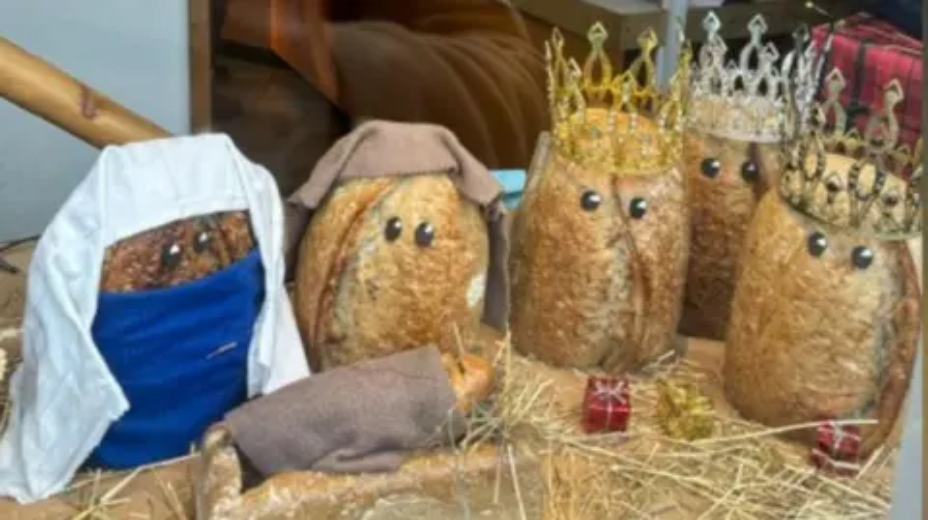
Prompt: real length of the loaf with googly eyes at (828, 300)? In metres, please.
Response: 0.248 m.

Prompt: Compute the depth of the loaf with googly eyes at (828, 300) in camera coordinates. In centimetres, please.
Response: 171.3 cm.

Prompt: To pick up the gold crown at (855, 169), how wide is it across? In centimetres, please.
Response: 13.7 cm.

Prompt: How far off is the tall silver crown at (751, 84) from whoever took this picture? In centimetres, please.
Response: 189.0 cm.

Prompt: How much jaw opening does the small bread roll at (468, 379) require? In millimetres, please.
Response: 43 mm.

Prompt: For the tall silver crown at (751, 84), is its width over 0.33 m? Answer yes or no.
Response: No.

